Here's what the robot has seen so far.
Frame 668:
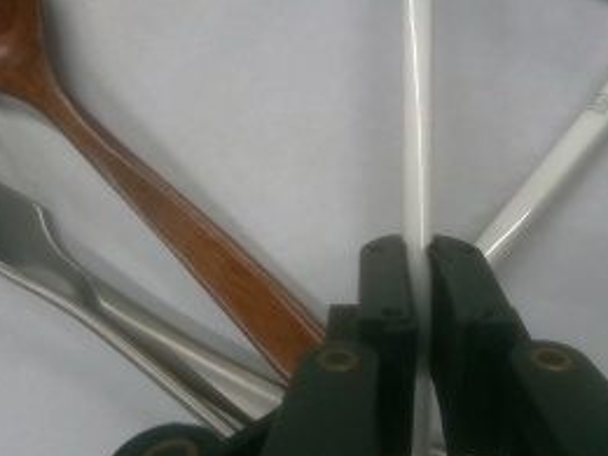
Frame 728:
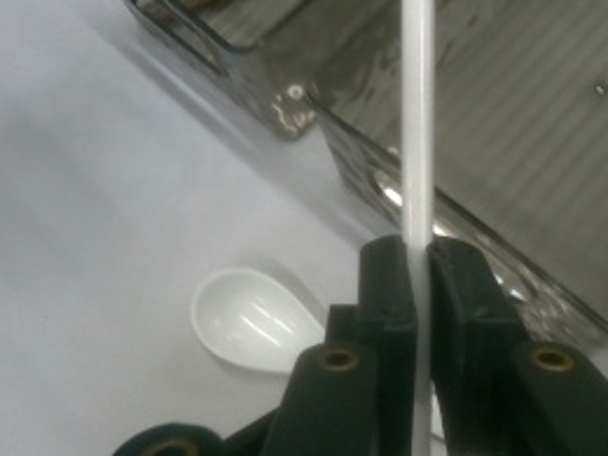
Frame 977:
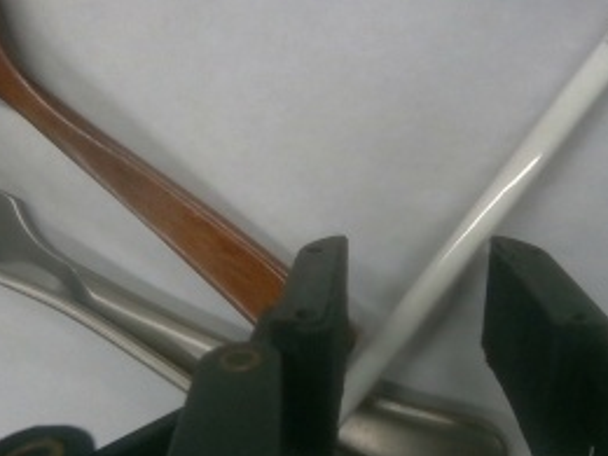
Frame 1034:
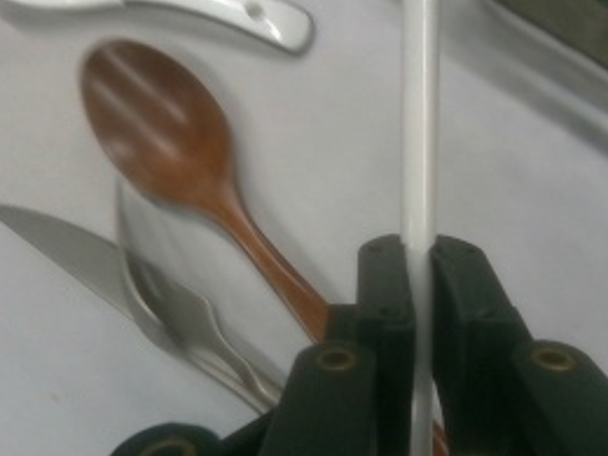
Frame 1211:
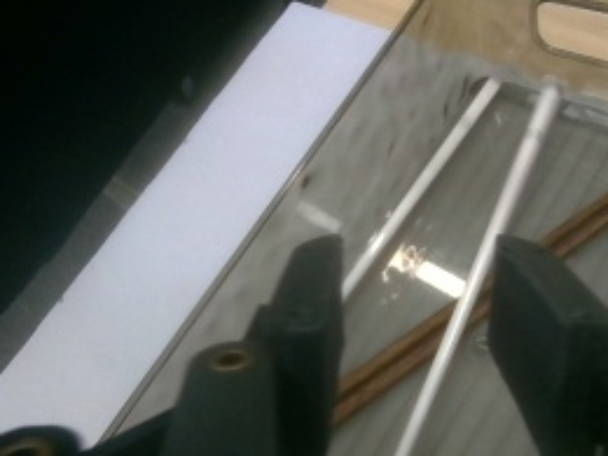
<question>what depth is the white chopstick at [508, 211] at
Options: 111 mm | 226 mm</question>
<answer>226 mm</answer>
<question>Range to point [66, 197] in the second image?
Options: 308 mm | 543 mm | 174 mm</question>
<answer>308 mm</answer>
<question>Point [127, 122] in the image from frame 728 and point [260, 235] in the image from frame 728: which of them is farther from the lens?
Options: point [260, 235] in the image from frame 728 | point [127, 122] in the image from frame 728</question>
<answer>point [127, 122] in the image from frame 728</answer>
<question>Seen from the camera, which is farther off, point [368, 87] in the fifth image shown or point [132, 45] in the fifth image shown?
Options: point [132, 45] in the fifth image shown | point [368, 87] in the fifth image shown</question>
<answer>point [132, 45] in the fifth image shown</answer>
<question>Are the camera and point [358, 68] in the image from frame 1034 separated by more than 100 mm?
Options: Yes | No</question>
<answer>Yes</answer>
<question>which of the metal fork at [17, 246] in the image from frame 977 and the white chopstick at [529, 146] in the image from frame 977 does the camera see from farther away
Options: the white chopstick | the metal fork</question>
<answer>the metal fork</answer>
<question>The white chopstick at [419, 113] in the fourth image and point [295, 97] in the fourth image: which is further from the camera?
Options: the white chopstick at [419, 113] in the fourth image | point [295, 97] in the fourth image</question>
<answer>point [295, 97] in the fourth image</answer>
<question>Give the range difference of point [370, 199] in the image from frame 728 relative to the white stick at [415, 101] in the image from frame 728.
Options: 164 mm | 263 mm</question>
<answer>164 mm</answer>
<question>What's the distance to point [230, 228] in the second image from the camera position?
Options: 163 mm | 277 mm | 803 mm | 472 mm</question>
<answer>277 mm</answer>
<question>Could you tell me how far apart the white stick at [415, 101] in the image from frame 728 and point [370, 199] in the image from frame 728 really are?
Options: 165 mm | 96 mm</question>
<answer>165 mm</answer>
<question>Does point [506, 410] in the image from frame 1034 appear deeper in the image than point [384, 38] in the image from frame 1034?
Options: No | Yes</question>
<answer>No</answer>
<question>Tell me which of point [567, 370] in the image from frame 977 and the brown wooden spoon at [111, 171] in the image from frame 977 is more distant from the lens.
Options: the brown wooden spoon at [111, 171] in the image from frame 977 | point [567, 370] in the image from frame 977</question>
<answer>the brown wooden spoon at [111, 171] in the image from frame 977</answer>
